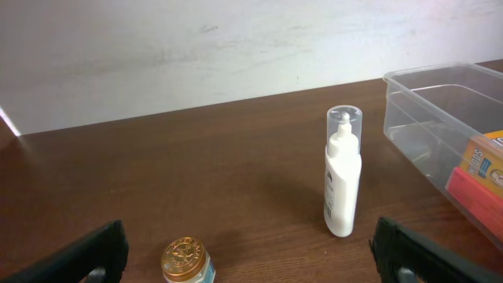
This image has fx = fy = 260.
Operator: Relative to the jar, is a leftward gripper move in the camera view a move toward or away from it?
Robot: toward
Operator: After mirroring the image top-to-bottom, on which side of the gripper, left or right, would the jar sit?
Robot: left
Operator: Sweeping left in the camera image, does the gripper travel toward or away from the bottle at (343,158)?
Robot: away from
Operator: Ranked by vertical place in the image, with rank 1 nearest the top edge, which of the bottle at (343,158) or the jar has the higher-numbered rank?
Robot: the jar
